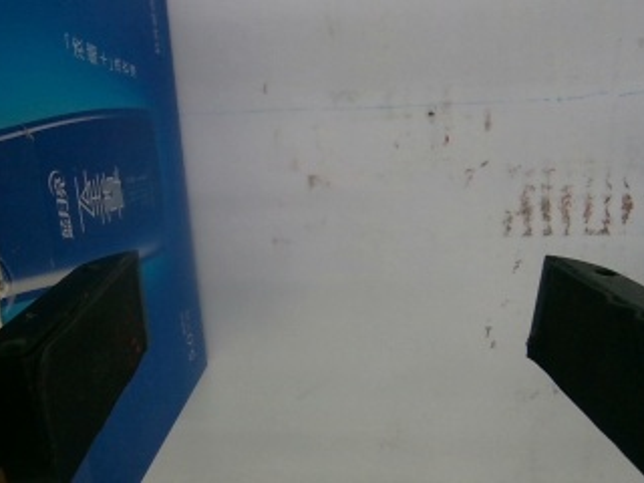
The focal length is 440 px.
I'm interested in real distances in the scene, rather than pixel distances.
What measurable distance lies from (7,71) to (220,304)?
19.0 cm

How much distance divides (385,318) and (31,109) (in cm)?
21.9

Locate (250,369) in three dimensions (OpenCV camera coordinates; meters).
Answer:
(-0.048, 0.085, 0.287)

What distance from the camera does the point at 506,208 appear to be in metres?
0.261

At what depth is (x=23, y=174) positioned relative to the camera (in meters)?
0.112

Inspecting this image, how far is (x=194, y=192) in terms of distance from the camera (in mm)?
259

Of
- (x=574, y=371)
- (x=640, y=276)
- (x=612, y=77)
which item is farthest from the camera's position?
(x=640, y=276)

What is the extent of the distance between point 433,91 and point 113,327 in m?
0.220

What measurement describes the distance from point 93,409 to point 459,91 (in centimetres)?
23.8

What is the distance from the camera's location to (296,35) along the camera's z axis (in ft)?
0.786

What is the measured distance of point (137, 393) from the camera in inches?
7.06

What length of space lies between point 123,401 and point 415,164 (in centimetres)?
19.2

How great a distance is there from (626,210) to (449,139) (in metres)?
0.111

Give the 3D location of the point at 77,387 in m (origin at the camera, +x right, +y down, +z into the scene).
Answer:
(-0.038, 0.023, 0.065)

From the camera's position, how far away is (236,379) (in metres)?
0.289

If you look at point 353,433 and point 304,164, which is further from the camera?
point 353,433

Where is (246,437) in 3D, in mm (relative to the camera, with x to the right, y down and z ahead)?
(-53, 137, 300)

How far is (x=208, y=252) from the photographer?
268 mm

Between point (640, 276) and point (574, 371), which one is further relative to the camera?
point (640, 276)

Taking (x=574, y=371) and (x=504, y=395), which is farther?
(x=504, y=395)

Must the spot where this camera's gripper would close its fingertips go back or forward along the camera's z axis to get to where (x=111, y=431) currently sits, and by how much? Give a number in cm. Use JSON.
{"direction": "forward", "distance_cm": 4.3}

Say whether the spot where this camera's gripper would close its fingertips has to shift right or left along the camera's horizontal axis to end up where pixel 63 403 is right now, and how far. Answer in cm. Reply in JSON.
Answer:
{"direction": "left", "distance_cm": 3.9}

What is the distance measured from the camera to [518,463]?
0.996 feet

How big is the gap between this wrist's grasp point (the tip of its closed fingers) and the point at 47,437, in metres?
0.072

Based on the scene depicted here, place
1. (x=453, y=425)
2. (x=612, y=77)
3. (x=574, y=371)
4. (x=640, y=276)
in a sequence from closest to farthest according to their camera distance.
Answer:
(x=574, y=371) → (x=612, y=77) → (x=640, y=276) → (x=453, y=425)

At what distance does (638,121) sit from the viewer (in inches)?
9.86

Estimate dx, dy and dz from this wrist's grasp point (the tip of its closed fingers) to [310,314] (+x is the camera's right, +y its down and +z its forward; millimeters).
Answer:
(-9, 39, 164)
